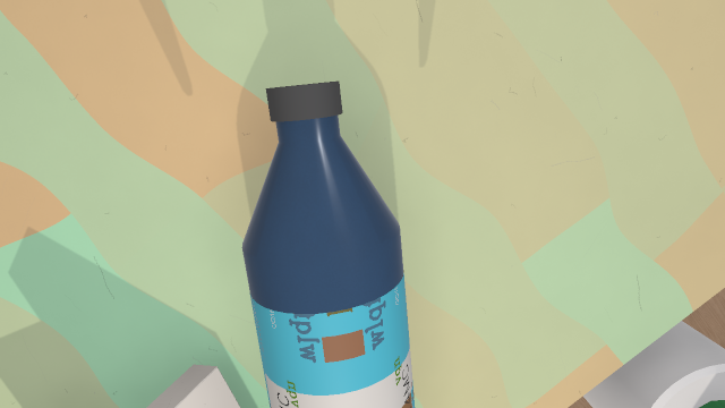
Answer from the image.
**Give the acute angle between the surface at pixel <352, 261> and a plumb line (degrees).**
72

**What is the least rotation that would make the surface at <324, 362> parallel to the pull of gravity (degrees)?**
83

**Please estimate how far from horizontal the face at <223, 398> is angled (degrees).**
53

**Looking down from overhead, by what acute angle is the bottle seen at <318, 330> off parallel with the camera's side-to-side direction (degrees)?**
84

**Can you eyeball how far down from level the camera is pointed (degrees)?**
74

